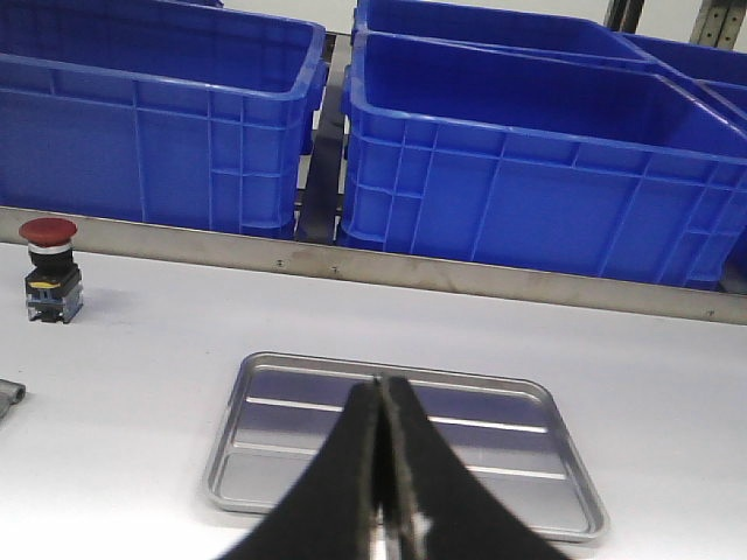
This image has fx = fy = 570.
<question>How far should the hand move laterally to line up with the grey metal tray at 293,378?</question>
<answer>For the grey metal tray at 293,378: 2.5 in to the left.</answer>
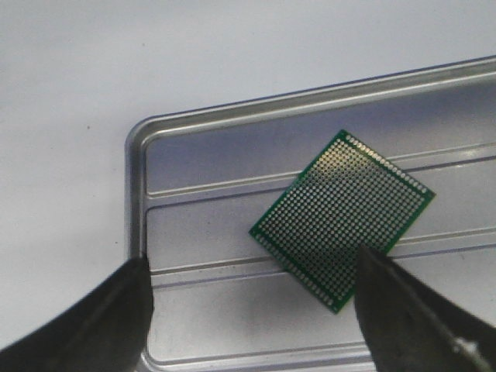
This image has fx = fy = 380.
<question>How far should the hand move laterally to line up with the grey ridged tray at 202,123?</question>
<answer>For the grey ridged tray at 202,123: 1.2 in to the left.</answer>
